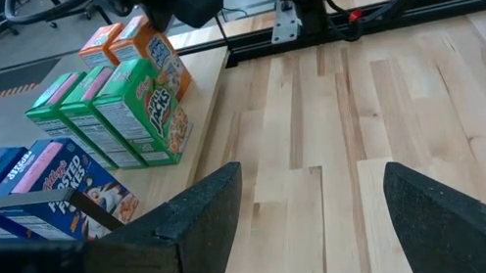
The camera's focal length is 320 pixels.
Prompt: Please say if the blue cereal box at x=59, y=166 is on the left or right of the tool.
Response: Left

Prompt: How far would my fingertips travel in a straight line to get to the orange box at x=141, y=42? No need to be exact. Don't use digits.
Response: Sixteen inches

Prompt: lateral offset of the green cereal box at x=135, y=102 from the end effector's fingertips. No need to be exact. Don't use digits.
Response: Seven inches to the left

Prompt: If the end effector travels 14 inches straight along where it's pointed, does it stop short of the blue cereal box at x=59, y=166? Reply YES or NO.
Response: NO

Prompt: remaining gripper advance to the green cereal box at x=135, y=102? No need to be exact. Don't use digits.
Response: Nine inches

